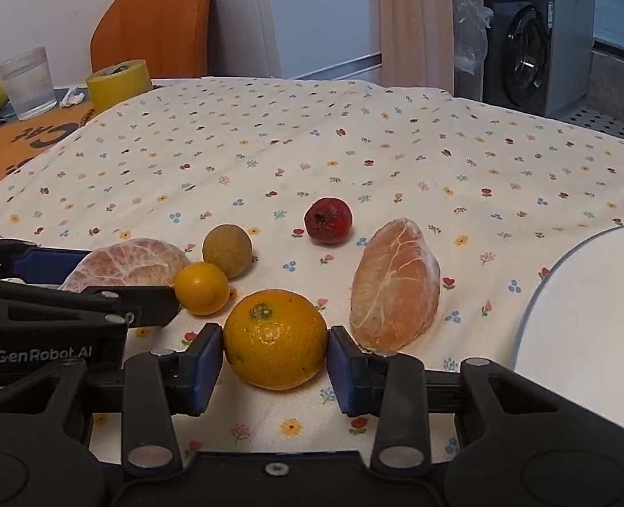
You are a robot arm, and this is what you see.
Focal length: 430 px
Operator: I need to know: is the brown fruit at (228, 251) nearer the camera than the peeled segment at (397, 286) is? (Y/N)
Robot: N
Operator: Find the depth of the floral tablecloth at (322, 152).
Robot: 305 mm
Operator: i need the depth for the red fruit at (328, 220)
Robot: 218 mm
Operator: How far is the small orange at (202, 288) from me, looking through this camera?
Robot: 186 mm
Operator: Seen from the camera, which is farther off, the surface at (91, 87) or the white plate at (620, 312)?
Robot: the surface at (91, 87)
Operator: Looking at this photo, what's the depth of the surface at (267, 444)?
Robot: 144 mm
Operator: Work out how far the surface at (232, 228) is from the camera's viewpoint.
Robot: 210 mm
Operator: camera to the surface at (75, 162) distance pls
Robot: 327 mm
